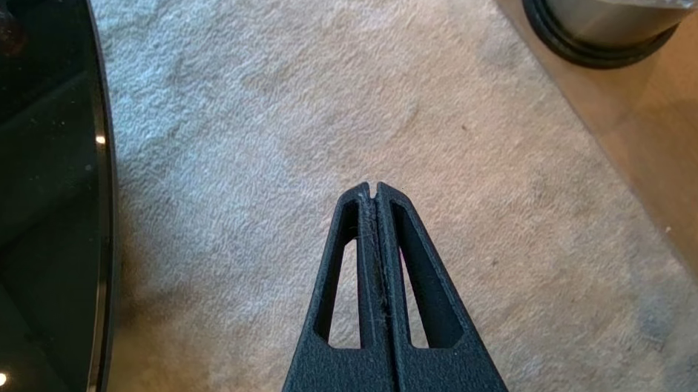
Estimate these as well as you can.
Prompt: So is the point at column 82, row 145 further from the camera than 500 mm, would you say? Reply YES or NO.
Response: NO.

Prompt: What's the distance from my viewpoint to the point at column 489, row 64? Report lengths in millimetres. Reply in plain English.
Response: Depth: 701 mm.

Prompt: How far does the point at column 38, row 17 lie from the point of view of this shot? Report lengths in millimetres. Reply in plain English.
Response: Looks like 226 mm.

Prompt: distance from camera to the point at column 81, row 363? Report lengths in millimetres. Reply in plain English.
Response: I'd estimate 205 mm.

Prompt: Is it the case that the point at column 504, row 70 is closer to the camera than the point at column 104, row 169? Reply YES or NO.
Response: NO.

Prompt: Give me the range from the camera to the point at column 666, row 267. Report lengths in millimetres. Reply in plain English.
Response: It's 677 mm away.

